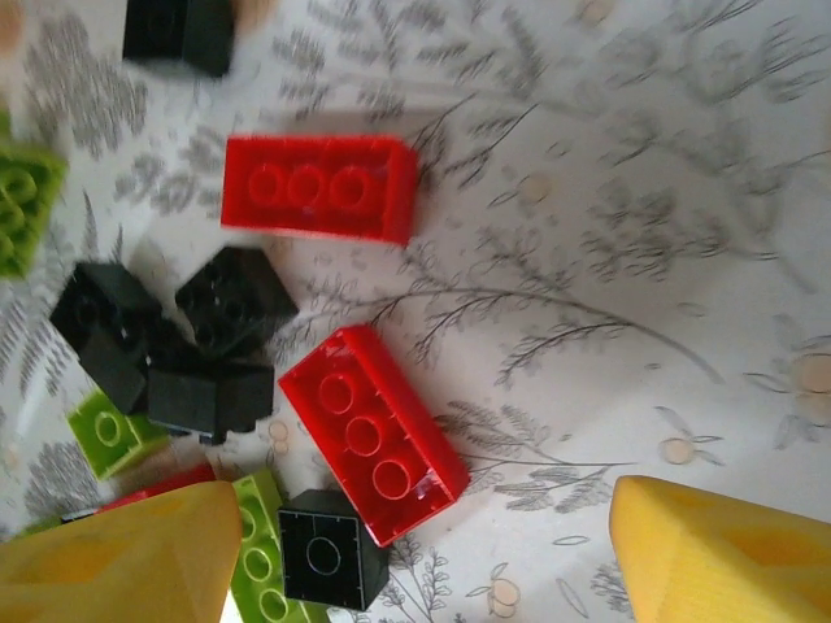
Query: L/R offset to the red plastic lego brick near [391, 457] from the tips?
Result: Left: 9 millimeters
Query: In the approach direction, what's the distance between the fingertips and the red plastic lego brick near [391, 457]?
Result: Approx. 53 millimeters
